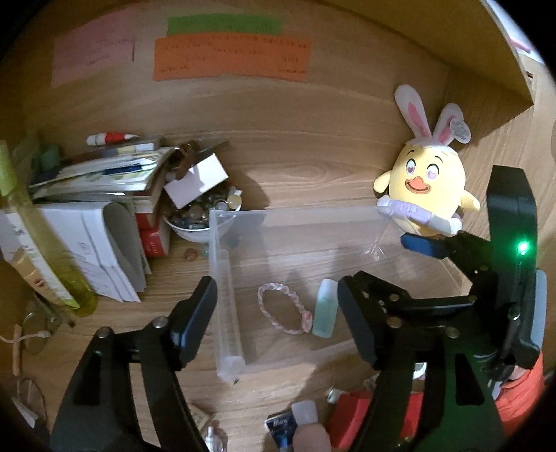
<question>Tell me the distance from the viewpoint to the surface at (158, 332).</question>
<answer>2.5in</answer>
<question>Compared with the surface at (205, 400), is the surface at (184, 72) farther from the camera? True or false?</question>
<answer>true</answer>
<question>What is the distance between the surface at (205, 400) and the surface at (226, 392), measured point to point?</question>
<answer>0.9in</answer>
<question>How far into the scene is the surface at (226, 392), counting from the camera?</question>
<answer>5.8in</answer>
